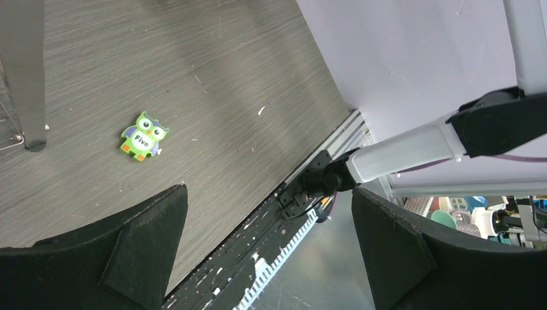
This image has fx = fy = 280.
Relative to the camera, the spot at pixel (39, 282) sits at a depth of 55 mm.
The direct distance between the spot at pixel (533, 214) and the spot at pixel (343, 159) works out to 625 mm.
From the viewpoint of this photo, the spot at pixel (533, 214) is 743 mm away.
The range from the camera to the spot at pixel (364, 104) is 813 mm.
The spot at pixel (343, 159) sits 528 mm from the camera.
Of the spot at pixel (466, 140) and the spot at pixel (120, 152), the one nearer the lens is the spot at pixel (466, 140).
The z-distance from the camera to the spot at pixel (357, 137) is 810 mm.
